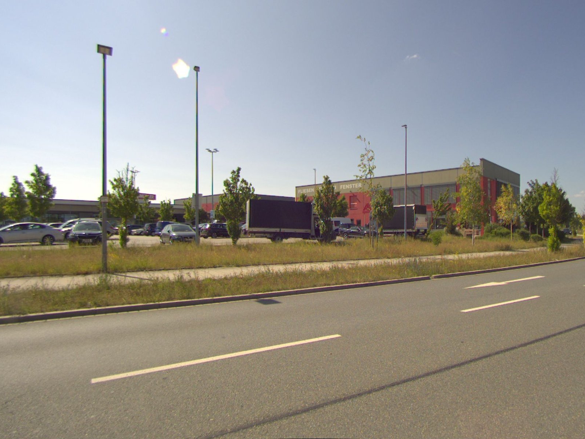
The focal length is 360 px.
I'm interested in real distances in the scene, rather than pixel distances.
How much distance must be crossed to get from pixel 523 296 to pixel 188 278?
8.38m

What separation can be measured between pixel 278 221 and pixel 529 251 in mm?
17196

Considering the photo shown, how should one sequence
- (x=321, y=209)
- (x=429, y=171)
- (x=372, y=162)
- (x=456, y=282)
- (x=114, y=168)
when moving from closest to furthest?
1. (x=456, y=282)
2. (x=114, y=168)
3. (x=372, y=162)
4. (x=321, y=209)
5. (x=429, y=171)

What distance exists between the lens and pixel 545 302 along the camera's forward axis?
6848 mm

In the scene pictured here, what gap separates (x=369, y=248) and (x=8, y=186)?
36.4 m

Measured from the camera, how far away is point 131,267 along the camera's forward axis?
12.8 m

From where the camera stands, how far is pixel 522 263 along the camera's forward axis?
52.0 ft

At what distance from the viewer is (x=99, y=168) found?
12.4 meters

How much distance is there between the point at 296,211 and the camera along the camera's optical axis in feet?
94.3

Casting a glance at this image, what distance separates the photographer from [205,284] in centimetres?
950

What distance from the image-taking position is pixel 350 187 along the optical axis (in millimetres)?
78331

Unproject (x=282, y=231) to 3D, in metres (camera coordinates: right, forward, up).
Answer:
(-0.73, 29.17, -0.89)

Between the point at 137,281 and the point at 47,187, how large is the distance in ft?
88.1

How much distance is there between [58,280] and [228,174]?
13066mm

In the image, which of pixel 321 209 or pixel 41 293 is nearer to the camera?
pixel 41 293

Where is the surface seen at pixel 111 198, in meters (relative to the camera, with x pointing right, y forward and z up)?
(-9.16, 19.02, 1.02)

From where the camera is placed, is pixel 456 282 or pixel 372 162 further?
pixel 372 162

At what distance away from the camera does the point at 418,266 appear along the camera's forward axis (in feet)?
39.5

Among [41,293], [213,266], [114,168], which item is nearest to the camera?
[41,293]

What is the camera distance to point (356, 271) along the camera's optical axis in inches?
435

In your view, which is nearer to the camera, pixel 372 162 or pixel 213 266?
pixel 213 266

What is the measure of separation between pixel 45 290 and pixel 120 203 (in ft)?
38.2

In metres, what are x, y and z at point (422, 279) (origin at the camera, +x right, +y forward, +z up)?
(4.11, 11.04, -1.80)
